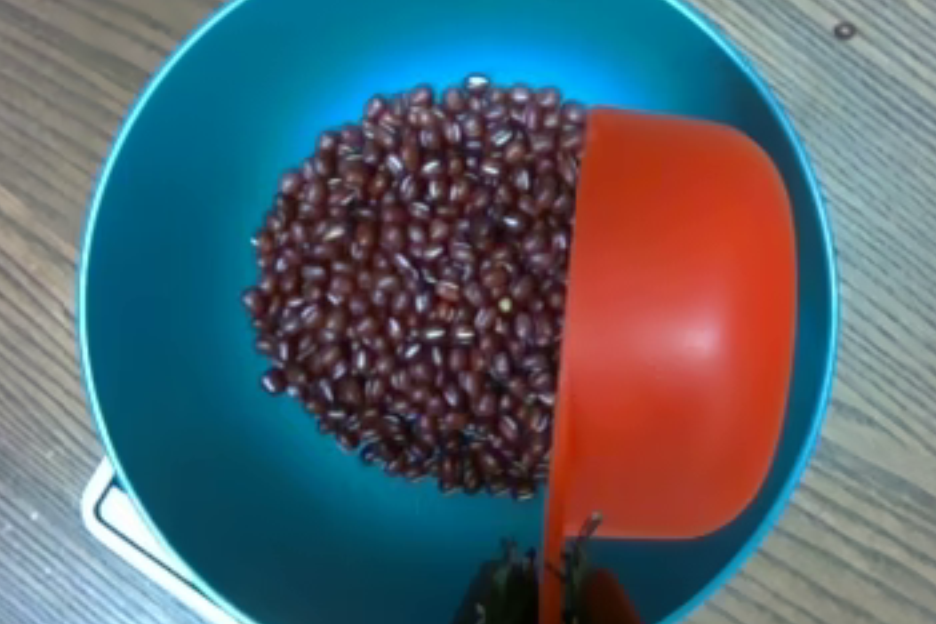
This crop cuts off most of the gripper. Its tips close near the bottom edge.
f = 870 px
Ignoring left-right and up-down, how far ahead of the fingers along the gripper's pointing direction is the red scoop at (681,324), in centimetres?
1.9 centimetres.

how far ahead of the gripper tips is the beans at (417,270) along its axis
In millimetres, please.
146 millimetres.

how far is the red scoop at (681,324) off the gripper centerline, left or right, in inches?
Right: 0.5 inches.

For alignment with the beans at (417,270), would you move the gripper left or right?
Left.

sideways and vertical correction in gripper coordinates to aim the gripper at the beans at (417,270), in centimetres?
Left: 4.2 centimetres and down: 2.2 centimetres.

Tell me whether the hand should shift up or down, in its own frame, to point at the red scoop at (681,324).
Up.

